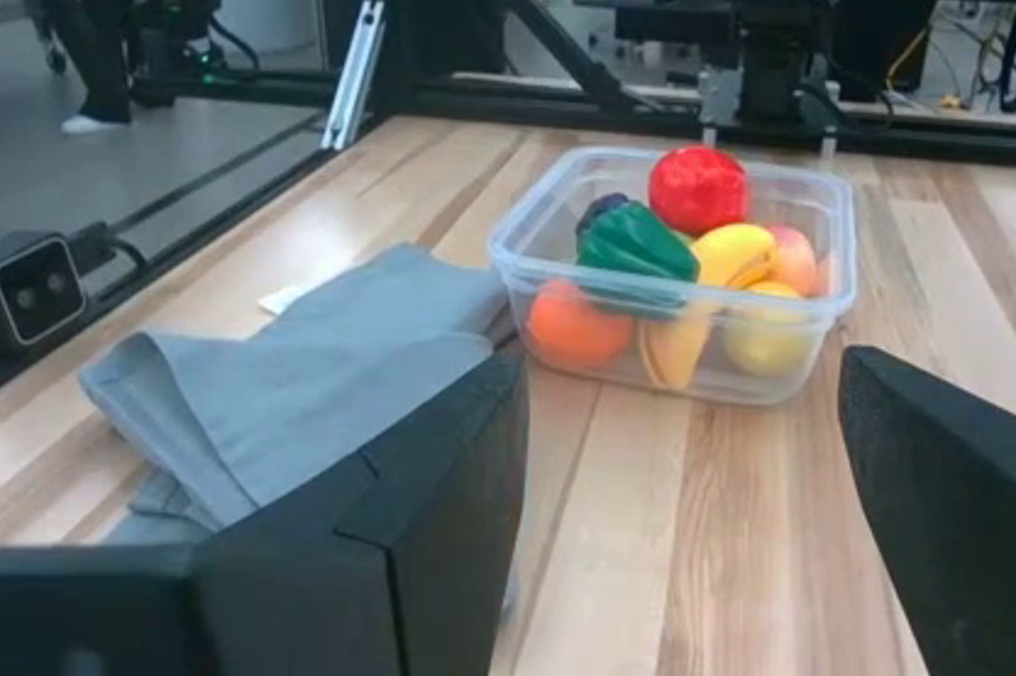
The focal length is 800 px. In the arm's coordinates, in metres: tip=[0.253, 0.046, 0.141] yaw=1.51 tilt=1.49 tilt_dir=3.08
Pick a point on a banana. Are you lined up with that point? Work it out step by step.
Banana: pixel (736, 250)
Spot straight below the gripper: below the picture
Offset right in the picture ≈ 0.059 m
Offset up in the picture ≈ 0.262 m
Picture right, in the arm's axes = (cos(yaw), sin(yaw)) = (cos(1.51), sin(1.51)) = (0.061, 0.998)
Picture up, in the arm's axes = (-sin(yaw), cos(yaw)) = (-0.998, 0.061)
Move = offset right · picture right + offset up · picture up = 0.059 · (0.061, 0.998) + 0.262 · (-0.998, 0.061) = (-0.258, 0.075) m
Goal = tip + move = (0.253, 0.046) + (-0.258, 0.075) = (-0.005, 0.121) m
Length of the move = √((-0.258)² + 0.075²) = 0.269 m
Lined up (within 0.02 m)? 0.269 ≥ 0.02, so no
